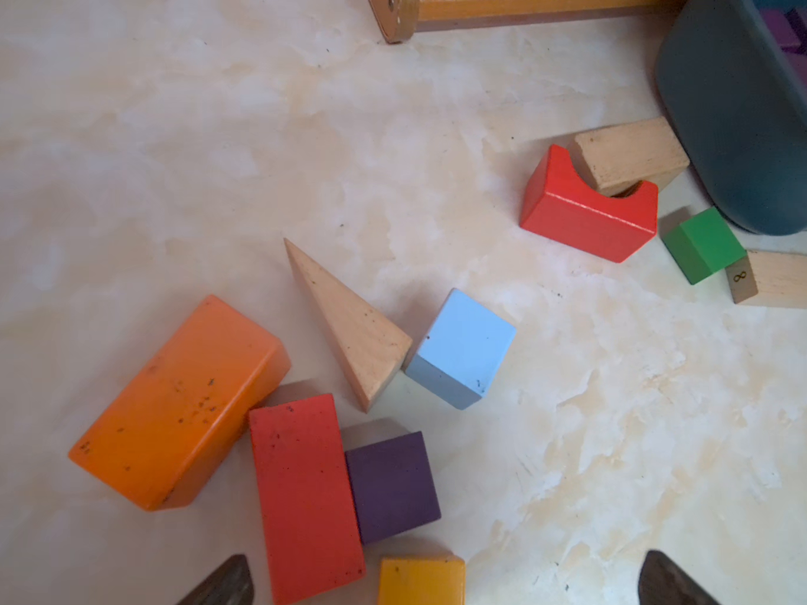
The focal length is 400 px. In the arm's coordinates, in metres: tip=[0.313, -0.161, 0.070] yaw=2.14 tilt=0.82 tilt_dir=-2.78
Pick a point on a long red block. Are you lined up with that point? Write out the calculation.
Long red block: at (304, 498)
Spot straight below the gripper: (407, 540)
Error right in the picture ~ -0.038 m
Error up in the picture ~ 0.015 m
Picture right, in the arm's axes = (cos(yaw), sin(yaw)) = (cos(2.14), sin(2.14)) = (-0.539, 0.842)
Picture up, in the arm's axes = (-sin(yaw), cos(yaw)) = (-0.842, -0.539)
Move = error right * picture right + error up * picture up = -0.038 * (-0.539, 0.842) + 0.015 * (-0.842, -0.539) = (0.008, -0.040) m
New position = tip + move = (0.313, -0.161) + (0.008, -0.040) = (0.321, -0.201) m
Length of the move = sqrt(0.008**2 + (-0.040)**2) = 0.041 m
Lined up (within 0.02 m)? 0.041 >= 0.02, so no
